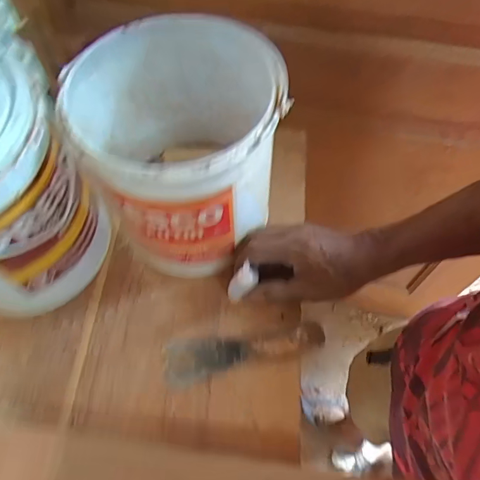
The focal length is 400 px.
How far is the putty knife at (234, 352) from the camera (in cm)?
40.2
